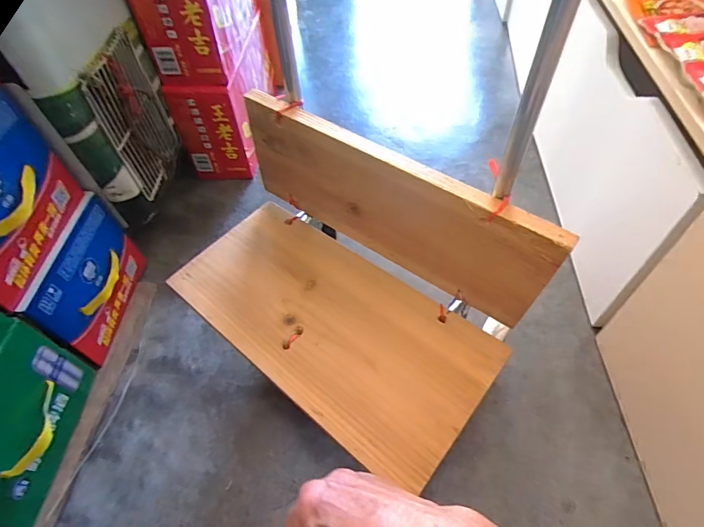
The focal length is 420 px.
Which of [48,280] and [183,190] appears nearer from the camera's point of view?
[48,280]

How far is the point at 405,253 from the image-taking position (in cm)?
45.4

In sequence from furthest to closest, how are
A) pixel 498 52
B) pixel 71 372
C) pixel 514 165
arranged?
pixel 498 52, pixel 71 372, pixel 514 165

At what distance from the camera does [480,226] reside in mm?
362

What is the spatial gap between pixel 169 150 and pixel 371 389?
59.1 centimetres

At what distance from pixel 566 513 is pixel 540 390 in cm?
14.8

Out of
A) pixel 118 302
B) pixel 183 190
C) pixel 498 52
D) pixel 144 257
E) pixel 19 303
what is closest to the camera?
pixel 19 303

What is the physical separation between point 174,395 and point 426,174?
0.510 meters

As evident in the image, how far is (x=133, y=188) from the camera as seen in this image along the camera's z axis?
661 millimetres

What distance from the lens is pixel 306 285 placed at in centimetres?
46.7

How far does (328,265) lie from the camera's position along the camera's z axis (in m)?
0.480

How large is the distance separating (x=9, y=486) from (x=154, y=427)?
6.58 inches

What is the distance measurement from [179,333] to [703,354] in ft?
2.215

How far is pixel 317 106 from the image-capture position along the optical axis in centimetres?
105.8

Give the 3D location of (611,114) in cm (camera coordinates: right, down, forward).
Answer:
(36.0, -20.7, 58.2)

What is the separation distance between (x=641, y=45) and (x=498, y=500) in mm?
582

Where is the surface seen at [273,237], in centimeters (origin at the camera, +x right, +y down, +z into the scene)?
(-9.6, -3.2, 51.4)

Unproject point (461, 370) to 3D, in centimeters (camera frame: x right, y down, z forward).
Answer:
(10.6, 10.3, 40.2)

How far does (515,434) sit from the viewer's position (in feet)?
1.836

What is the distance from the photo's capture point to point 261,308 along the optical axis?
0.456 metres

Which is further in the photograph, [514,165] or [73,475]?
[73,475]

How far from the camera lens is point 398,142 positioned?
928 mm
